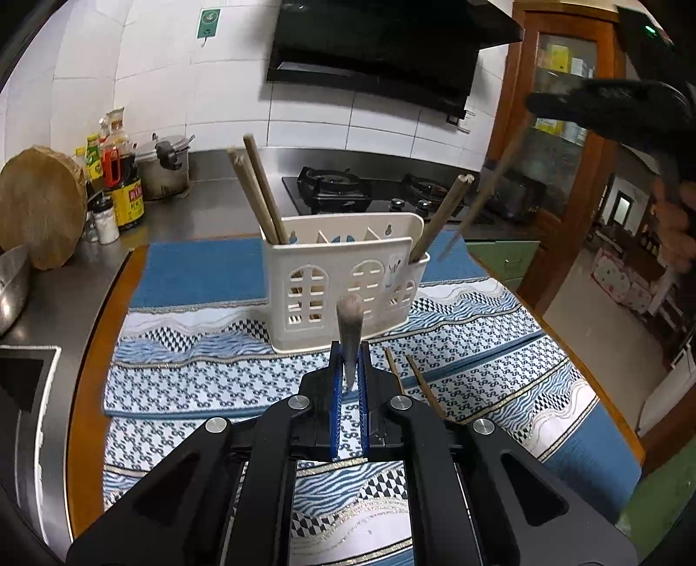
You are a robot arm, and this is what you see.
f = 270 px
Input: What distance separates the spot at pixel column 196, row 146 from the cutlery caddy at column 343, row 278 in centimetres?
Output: 93.5 cm
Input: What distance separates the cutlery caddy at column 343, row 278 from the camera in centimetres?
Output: 26.7 cm
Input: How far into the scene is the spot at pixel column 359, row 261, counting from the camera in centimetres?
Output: 25.9 cm
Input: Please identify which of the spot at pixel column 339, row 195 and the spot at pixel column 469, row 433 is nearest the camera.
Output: the spot at pixel column 469, row 433
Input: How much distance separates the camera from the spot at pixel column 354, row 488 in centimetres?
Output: 19.0 cm
